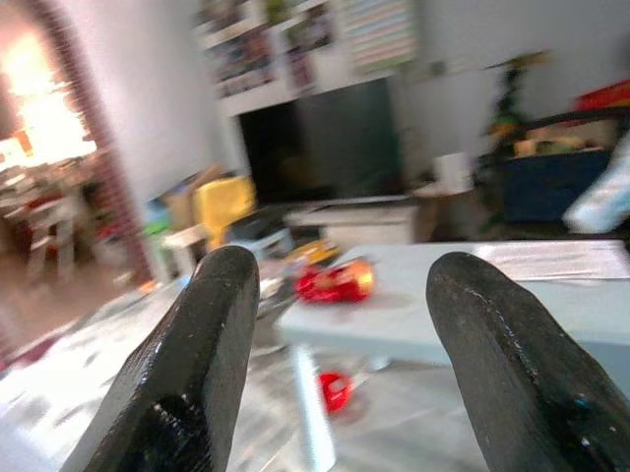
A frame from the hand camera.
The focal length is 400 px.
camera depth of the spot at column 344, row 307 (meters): 0.933
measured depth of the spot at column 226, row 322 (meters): 0.069
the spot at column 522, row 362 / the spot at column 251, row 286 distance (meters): 0.054
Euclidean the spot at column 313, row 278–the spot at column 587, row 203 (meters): 0.845
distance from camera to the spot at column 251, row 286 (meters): 0.088
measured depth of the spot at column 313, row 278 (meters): 0.962
